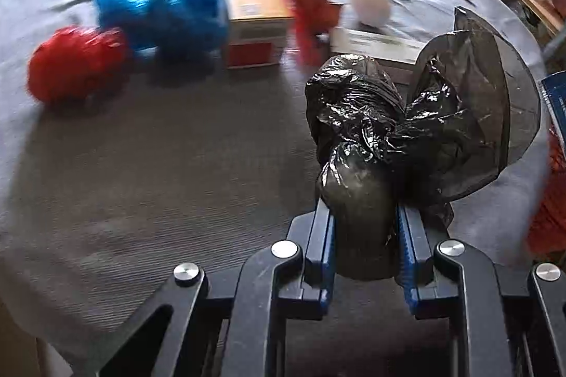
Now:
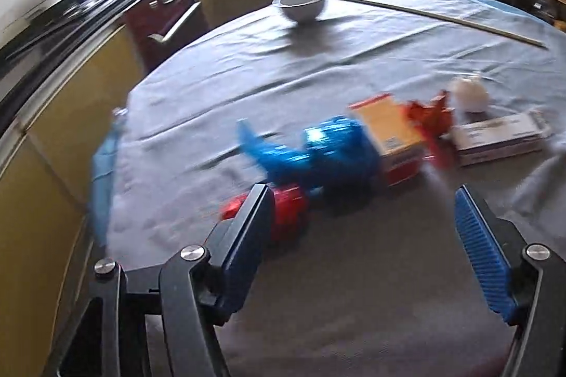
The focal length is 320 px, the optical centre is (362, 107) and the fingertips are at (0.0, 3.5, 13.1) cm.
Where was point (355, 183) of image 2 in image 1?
[192, 50]
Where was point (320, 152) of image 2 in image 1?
out of view
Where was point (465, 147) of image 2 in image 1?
[342, 51]
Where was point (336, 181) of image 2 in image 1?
[169, 39]
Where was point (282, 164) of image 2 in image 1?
[115, 3]
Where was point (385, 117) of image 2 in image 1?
out of view
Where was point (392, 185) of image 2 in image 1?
[235, 68]
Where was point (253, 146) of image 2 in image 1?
out of view
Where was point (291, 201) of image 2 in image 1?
[104, 46]
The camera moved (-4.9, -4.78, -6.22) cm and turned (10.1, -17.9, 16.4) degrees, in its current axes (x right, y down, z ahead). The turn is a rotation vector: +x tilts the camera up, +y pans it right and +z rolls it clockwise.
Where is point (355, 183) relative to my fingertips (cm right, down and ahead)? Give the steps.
Match in image 1: (192, 50)
Lens distortion: too large to triangulate
Estimated depth: about 28.9 cm
Right of the camera = (x - centre x) * depth / focal length = (355 - 362) * 28.9 / 320 = -0.6 cm
Down from the camera = (y - centre y) * depth / focal length = (183 - 107) * 28.9 / 320 = 6.9 cm
Offset = (right, down, depth) - fingertips = (-0.6, 6.9, 28.9) - (0.0, 3.5, 13.1) = (-0.6, 3.4, 15.8) cm
Would the fingertips close on that exact spot? no
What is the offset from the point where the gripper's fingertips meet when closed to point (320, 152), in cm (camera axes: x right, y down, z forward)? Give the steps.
Match in image 1: out of view, so can't triangulate
Estimated depth: about 28.1 cm
Right of the camera = (x - centre x) * depth / focal length = (320 - 362) * 28.1 / 320 = -3.7 cm
Down from the camera = (y - centre y) * depth / focal length = (152 - 107) * 28.1 / 320 = 4.0 cm
Offset = (right, down, depth) - fingertips = (-3.7, 4.0, 28.1) - (0.0, 3.5, 13.1) = (-3.7, 0.5, 15.0) cm
Would the fingertips close on that exact spot? no
